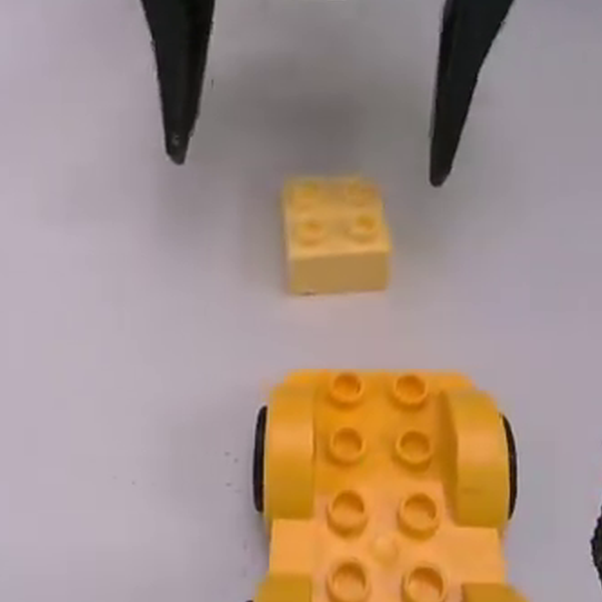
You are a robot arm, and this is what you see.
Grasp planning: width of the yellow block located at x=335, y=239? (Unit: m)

0.03 m

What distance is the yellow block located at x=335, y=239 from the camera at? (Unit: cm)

23 cm

